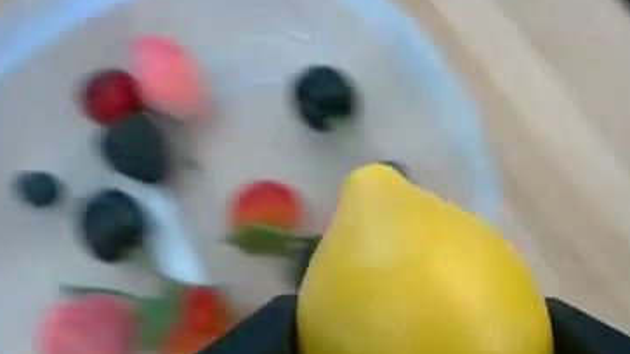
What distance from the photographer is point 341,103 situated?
21.5cm

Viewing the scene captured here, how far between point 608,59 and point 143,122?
0.19 m

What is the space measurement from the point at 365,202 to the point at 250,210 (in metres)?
0.11

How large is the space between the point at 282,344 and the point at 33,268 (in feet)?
0.56

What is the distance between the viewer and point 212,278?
20.8cm

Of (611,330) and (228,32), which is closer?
(611,330)

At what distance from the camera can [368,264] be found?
87mm

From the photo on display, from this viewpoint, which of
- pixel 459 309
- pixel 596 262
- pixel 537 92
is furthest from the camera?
pixel 537 92

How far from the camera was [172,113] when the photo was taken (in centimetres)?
23.0

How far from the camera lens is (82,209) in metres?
0.21

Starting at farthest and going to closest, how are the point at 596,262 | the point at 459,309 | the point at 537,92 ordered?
1. the point at 537,92
2. the point at 596,262
3. the point at 459,309

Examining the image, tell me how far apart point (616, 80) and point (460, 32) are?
0.07 m

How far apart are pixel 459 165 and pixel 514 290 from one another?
13.6 centimetres

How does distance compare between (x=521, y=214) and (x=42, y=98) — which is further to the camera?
(x=42, y=98)

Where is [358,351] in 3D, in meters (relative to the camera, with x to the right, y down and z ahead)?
(0.007, 0.027, 0.083)

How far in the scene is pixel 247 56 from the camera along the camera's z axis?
0.812ft

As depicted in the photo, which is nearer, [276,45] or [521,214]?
[521,214]

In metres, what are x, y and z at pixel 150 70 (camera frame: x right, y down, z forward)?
(-0.062, -0.040, 0.224)

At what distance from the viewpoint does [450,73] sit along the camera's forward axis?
0.760 ft

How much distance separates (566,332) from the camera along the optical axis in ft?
0.27

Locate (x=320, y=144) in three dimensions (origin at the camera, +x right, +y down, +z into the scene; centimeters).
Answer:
(0.3, -1.2, 22.6)

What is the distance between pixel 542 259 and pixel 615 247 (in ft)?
0.09

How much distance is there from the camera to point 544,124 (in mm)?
217
